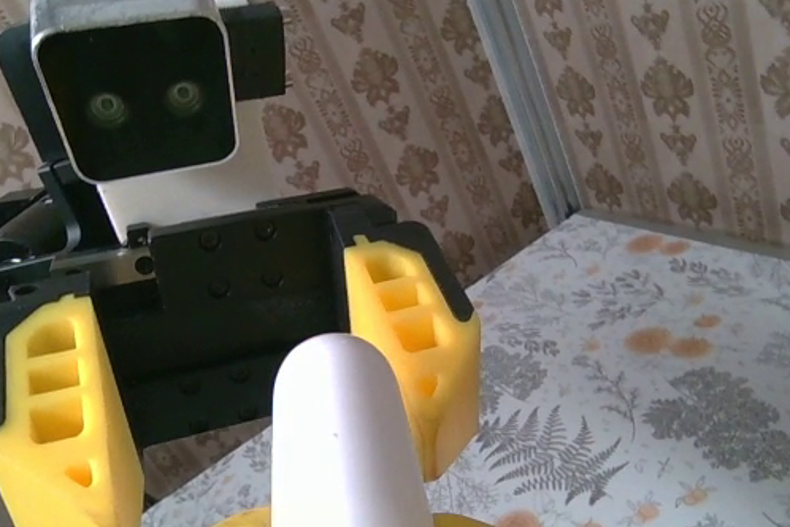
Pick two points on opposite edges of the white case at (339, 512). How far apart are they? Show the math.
True span ~ 2.0 cm
Endpoints: (272, 512), (430, 512)
Span in pixels = 430 - 272 = 158 px
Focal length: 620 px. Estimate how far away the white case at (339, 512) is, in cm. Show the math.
Distance from the camera = focal length * true span / span in pixels = 620 * 2.0 / 158 = 7.8 cm
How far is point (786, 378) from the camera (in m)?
0.490
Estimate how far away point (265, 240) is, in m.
0.181
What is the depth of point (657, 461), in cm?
48.4
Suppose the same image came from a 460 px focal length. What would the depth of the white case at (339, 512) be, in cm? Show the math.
Distance from the camera = focal length * true span / span in pixels = 460 * 2.0 / 158 = 5.8 cm
